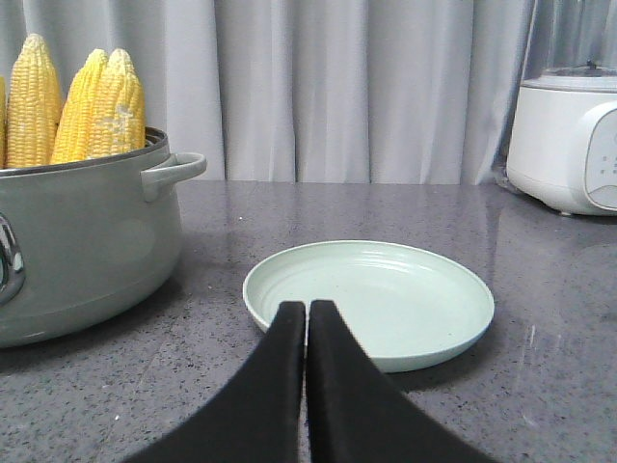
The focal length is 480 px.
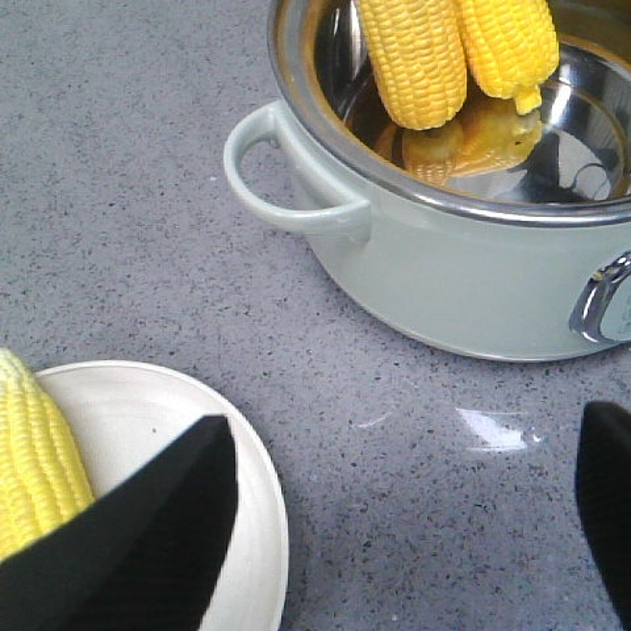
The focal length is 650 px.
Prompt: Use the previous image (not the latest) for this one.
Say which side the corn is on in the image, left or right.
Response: left

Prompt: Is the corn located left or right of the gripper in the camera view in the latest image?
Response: right

